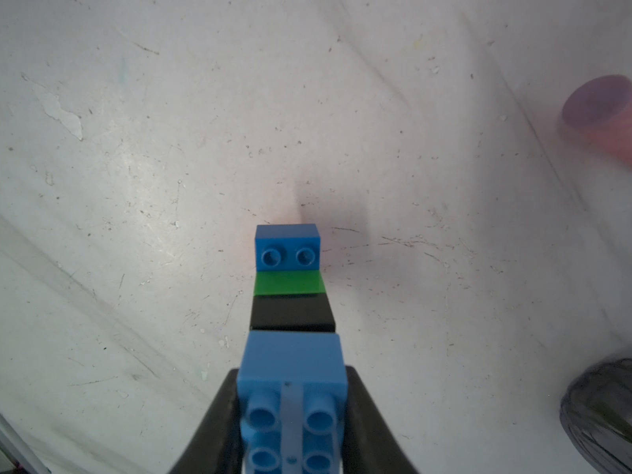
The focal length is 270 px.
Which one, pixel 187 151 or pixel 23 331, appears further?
pixel 23 331

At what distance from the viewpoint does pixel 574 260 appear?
22.7 centimetres

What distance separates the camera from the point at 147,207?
0.166 meters

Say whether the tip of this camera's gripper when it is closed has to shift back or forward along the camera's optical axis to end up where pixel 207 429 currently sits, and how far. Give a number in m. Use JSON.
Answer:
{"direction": "back", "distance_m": 0.030}

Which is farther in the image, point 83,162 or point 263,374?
point 83,162

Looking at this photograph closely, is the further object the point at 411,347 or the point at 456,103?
the point at 411,347

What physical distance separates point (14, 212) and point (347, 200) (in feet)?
0.721

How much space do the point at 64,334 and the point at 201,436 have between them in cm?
21.0

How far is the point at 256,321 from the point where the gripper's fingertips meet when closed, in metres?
0.024

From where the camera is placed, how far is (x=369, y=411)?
75mm

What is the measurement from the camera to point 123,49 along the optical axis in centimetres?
13.5

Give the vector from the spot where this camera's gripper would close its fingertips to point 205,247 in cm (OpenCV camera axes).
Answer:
(-6.9, -4.2, 8.5)

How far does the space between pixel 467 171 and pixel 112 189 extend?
0.233 metres

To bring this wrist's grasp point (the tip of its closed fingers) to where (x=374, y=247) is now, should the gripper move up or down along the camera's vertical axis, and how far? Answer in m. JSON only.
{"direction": "up", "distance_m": 0.042}

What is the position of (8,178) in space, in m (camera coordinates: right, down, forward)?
(-0.193, -0.034, 0.147)

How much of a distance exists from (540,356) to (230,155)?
0.306 meters

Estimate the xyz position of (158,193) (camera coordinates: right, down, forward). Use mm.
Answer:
(-103, -27, 164)

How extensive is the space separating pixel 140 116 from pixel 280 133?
0.084 metres

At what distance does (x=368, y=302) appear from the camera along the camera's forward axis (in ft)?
0.708

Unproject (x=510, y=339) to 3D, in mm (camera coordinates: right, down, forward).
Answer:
(164, 82, 248)

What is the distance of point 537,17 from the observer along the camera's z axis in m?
0.162

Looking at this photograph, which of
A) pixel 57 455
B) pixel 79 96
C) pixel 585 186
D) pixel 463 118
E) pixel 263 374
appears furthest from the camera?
pixel 57 455

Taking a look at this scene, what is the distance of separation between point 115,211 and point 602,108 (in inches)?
11.02

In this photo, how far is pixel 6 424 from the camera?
0.230 metres

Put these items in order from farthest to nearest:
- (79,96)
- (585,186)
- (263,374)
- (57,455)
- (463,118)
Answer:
(57,455) > (585,186) > (463,118) > (79,96) > (263,374)

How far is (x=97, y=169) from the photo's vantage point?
15.3cm

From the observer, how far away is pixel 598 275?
23.5cm
